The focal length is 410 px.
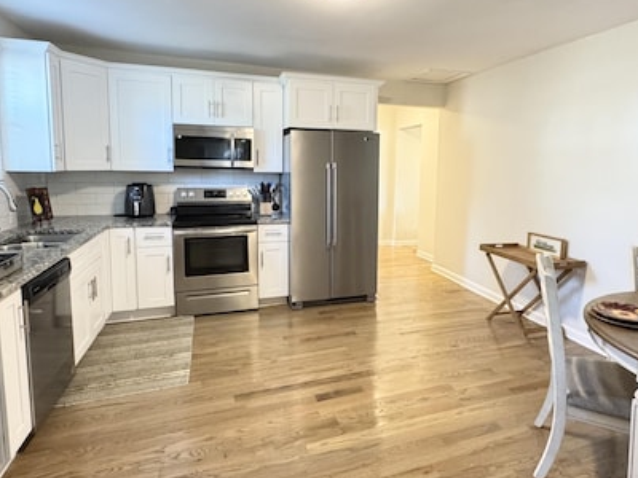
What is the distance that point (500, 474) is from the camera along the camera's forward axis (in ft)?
6.50

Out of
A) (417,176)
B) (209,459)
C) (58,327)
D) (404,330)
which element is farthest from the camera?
(417,176)

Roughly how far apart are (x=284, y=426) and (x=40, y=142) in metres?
3.00

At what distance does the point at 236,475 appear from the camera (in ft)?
6.80

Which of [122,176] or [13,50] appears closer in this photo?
[13,50]

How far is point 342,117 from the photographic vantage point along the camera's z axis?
13.6 ft

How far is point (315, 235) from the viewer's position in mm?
4171

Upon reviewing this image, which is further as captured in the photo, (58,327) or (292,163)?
(292,163)

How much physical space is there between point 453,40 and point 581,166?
152cm

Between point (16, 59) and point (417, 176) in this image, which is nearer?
point (16, 59)

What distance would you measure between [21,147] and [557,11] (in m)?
4.23

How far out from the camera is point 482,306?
4.21m

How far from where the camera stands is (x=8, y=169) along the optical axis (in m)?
3.53

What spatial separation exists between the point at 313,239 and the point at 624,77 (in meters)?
2.99

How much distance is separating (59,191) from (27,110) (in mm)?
911

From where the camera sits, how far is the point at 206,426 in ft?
8.01

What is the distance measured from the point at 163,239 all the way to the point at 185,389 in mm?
1541

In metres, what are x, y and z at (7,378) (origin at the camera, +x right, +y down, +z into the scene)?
(-1.38, 0.61, 2.03)

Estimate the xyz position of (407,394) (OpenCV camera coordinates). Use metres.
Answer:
(0.59, 1.00, 2.68)

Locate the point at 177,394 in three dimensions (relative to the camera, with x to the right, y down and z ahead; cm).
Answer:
(-87, 97, 276)

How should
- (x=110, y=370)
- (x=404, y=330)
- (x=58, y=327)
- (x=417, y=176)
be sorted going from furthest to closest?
(x=417, y=176) > (x=404, y=330) > (x=110, y=370) > (x=58, y=327)

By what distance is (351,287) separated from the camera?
4.37 m

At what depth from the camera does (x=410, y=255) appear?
6658mm
